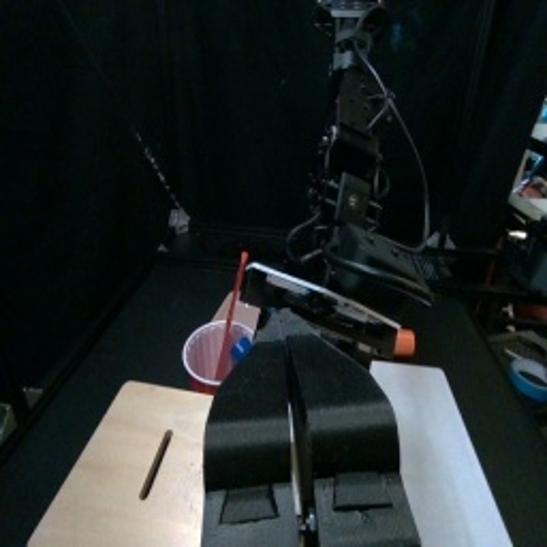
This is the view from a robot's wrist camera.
- I'm checking: pixel (204,310) further than 10 in from the camera? True or false?
- True
- Check which of pixel (116,518) and pixel (496,54) is farther from the camera.
- Pixel (496,54)
- How far from the camera would you say pixel (114,402) is?
- 13.3 in
